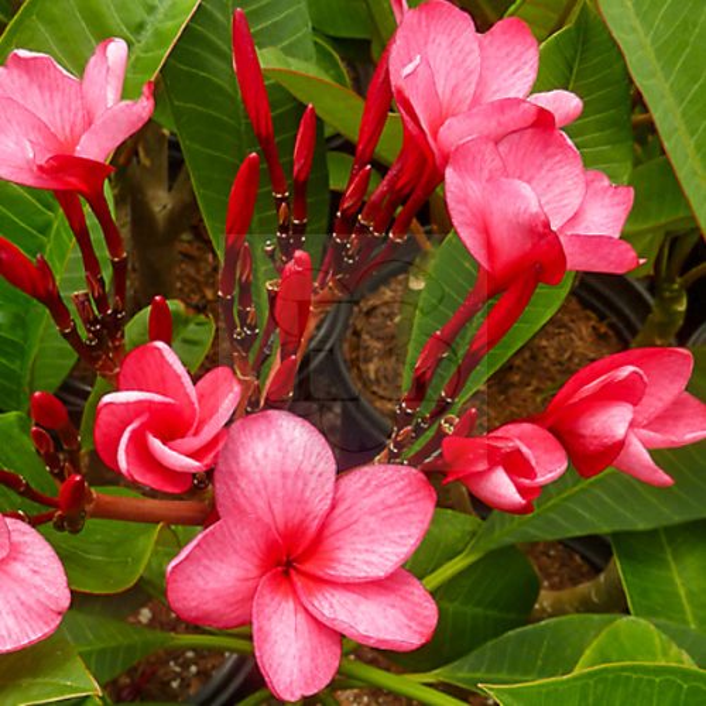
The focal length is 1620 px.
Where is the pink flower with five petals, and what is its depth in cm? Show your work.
Pixel: (164, 420)
Edge pixels: (119, 472), (222, 366)
Apparent span = √((222 − 119)² + (472 − 366)²) = 148 px
Actual span ≈ 4.0 cm
Distance from the camera = focal length × actual span / apparent span = 1620 × 4.0 / 148 = 43.8 cm
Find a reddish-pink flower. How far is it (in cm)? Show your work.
Pixel: (537, 208)
Edge pixels: (446, 170), (637, 257)
Apparent span = √((637 − 446)² + (257 − 170)²) = 210 px
Actual span ≈ 6.0 cm
Distance from the camera = focal length × actual span / apparent span = 1620 × 6.0 / 210 = 46.3 cm
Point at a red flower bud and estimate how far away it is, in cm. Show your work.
Pixel: (239, 218)
Edge pixels: (223, 295), (252, 153)
Apparent span = √((252 − 223)² + (295 − 153)²) = 145 px
Actual span ≈ 4.3 cm
Distance from the camera = focal length × actual span / apparent span = 1620 × 4.3 / 145 = 48.0 cm
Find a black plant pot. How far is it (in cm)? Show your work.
Pixel: (360, 411)
Edge pixels: (295, 403), (643, 287)
Apparent span = √((643 − 295)² + (403 − 287)²) = 367 px
Actual span ≈ 19.4 cm
Distance from the camera = focal length × actual span / apparent span = 1620 × 19.4 / 367 = 85.6 cm
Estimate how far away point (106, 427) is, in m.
0.437
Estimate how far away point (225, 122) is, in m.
0.619
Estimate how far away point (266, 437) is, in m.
0.437
